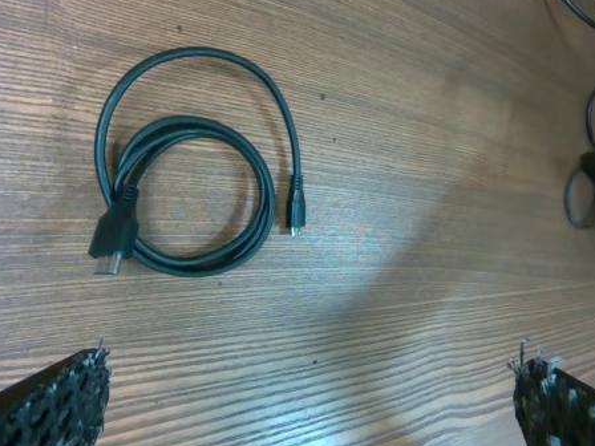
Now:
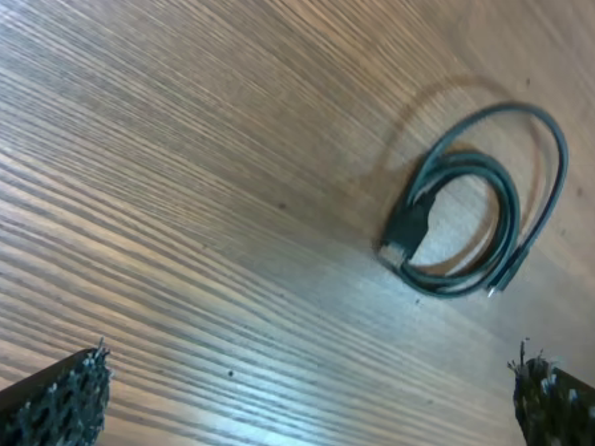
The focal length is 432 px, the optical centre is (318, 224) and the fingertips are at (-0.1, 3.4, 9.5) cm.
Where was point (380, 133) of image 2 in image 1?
[40, 156]
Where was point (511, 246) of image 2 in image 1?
[279, 180]
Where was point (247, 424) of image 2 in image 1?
out of view
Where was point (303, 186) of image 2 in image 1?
out of view
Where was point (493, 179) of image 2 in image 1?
[207, 134]
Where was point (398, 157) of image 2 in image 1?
[82, 166]
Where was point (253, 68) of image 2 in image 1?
out of view
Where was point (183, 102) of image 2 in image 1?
out of view
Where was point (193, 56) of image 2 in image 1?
out of view
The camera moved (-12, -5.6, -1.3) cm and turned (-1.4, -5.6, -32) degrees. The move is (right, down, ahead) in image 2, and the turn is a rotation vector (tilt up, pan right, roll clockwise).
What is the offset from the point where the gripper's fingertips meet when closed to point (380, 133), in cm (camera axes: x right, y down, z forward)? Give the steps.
Match in image 1: (40, 156)
Lens distortion: small
With the camera's turn undone = (40, 156) rotated by (1.4, 5.6, 32) degrees = (169, 29)
Shift in x = 169 − 380 = -211 px
Pixels from centre = 169 − 318 = -149 px
Depth = (focal length × move right − pixels from centre × move ahead) ÷ shift = (432 × (-12) − (-149) × (-1.3)) ÷ (-211) = (-5184 − 193.7) ÷ (-211) = -5377.7 ÷ (-211) = 25.5 cm
Right of the camera = (x − centre x) × depth ÷ focal length = (380 − 318) × 25.5 ÷ 432 = 3.7 cm
Down from the camera = (y − centre y) × depth ÷ focal length = (133 − 224) × 25.5 ÷ 432 = -5.4 cm
From the fingertips = (right, down, depth) − fingertips = (3.7, -5.4, 25.5) − (-0.1, 3.4, 9.5) = (3.8, -8.8, 16.0) cm
Between the fingers? no
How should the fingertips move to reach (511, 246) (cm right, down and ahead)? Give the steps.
Match in image 1: (279, 180)
Lens distortion: small
With the camera's turn undone = (279, 180) rotated by (1.4, 5.6, 32) degrees = (351, 167)
Shift in x = 351 − 511 = -160 px
Pixels from centre = 351 − 318 = 33 px
Depth = (focal length × move right − pixels from centre × move ahead) ÷ shift = (432 × (-12) − 33 × (-1.3)) ÷ (-160) = (-5184 − (-42.9)) ÷ (-160) = -5141.1 ÷ (-160) = 32.1 cm
Right of the camera ≈ 14.5 cm
Down from the camera ≈ 1.6 cm
From the fingertips = (right, down, depth) − fingertips = (14.5, 1.6, 32.1) − (-0.1, 3.4, 9.5) = (14.6, -1.8, 22.6) cm
Between the fingers? no
